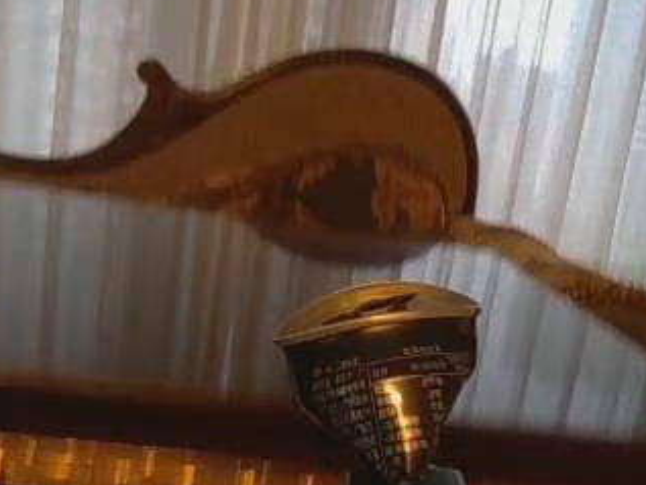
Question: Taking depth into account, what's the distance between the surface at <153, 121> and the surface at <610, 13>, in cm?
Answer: 146.8cm

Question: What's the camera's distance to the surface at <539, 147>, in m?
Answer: 2.518m

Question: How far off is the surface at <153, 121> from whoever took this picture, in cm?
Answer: 187.6cm

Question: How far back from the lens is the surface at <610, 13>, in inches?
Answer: 96.9in

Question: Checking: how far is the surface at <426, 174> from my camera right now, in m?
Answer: 1.685m

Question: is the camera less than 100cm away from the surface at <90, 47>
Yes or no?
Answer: no

